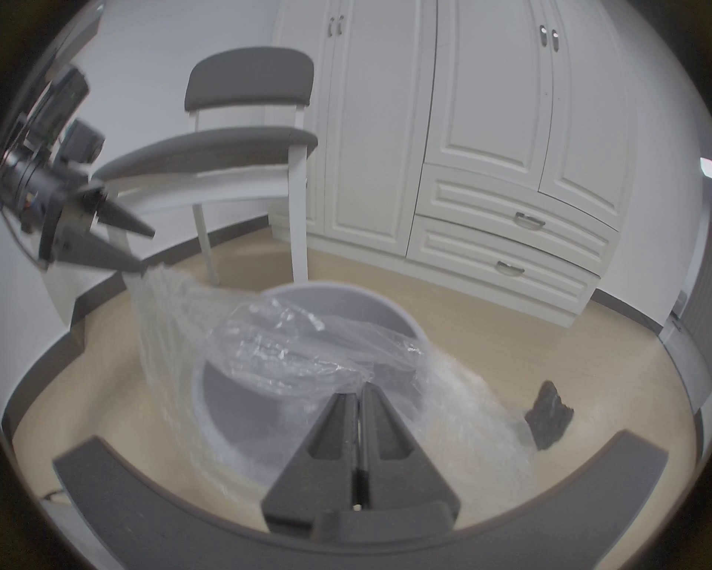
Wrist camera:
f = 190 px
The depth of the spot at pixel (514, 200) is 485 mm.
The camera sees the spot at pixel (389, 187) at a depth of 669 mm.
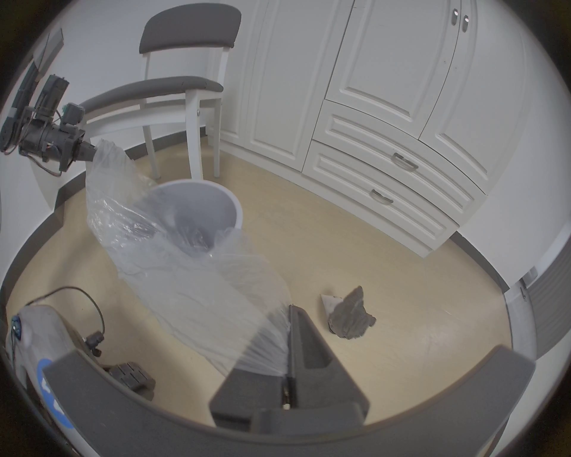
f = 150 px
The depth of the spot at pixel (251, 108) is 682 mm.
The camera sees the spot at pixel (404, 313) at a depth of 425 mm.
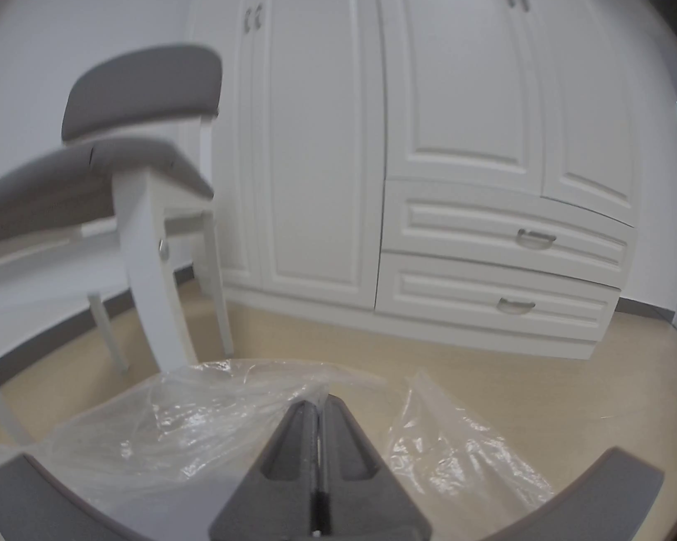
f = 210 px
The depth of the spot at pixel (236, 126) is 583 mm.
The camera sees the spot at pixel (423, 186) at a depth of 494 mm.
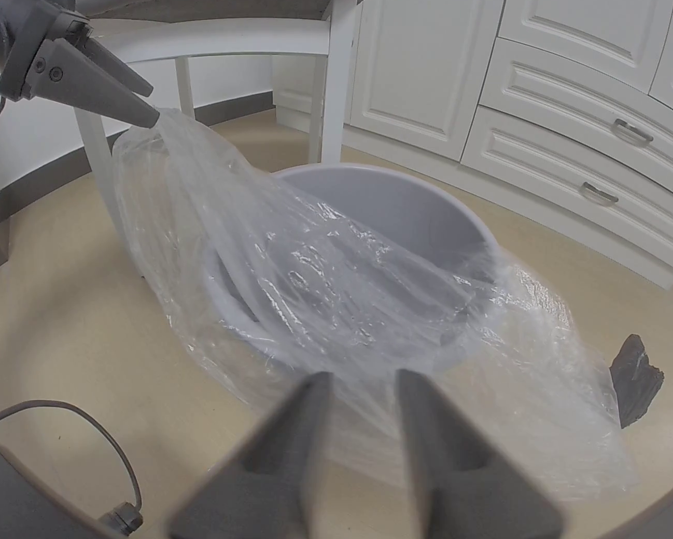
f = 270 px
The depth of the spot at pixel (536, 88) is 453 mm.
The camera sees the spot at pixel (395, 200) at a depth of 284 mm.
